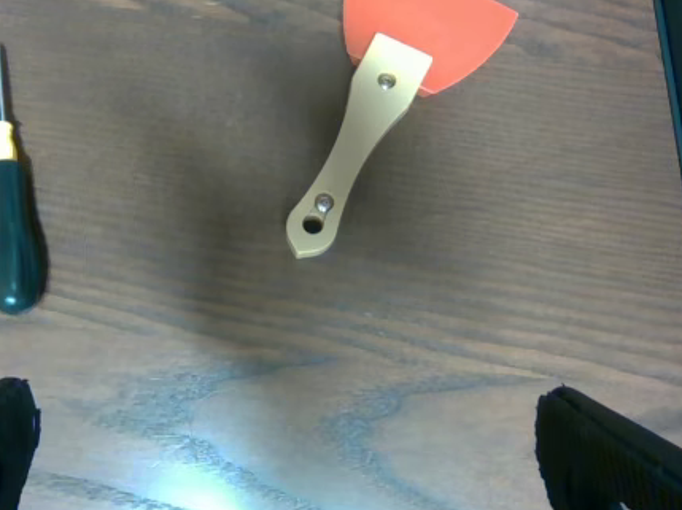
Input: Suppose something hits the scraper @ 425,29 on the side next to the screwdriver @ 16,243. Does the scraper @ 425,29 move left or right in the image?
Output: right
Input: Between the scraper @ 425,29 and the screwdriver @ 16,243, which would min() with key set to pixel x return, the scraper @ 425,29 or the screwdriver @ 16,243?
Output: the screwdriver
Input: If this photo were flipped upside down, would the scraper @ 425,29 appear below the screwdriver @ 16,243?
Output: yes
